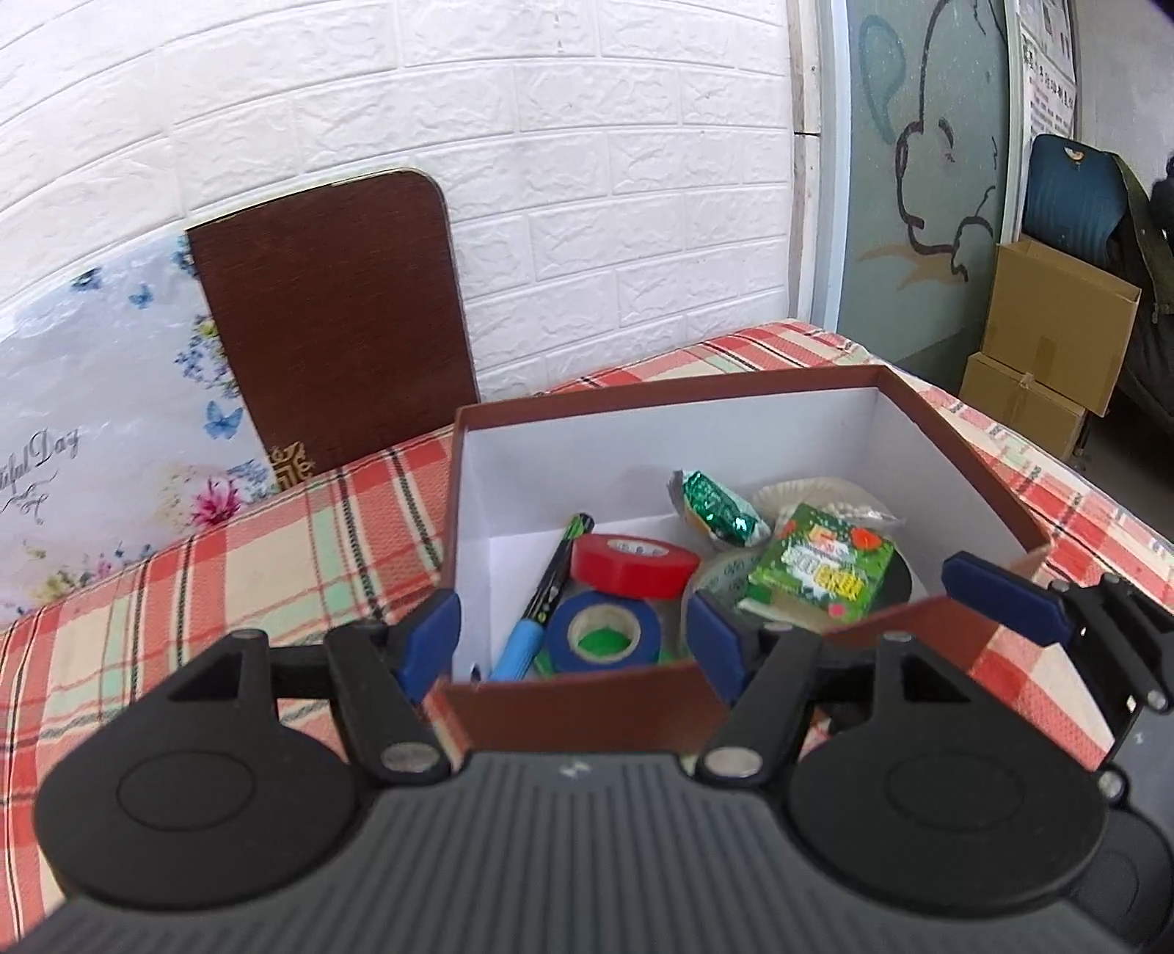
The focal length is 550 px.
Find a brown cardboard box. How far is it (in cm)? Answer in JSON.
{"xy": [1029, 332], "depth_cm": 86.3}
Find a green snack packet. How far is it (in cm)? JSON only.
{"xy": [703, 501], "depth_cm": 30.5}
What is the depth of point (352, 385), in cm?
43.2
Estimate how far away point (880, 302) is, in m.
0.797
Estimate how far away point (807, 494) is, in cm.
32.0
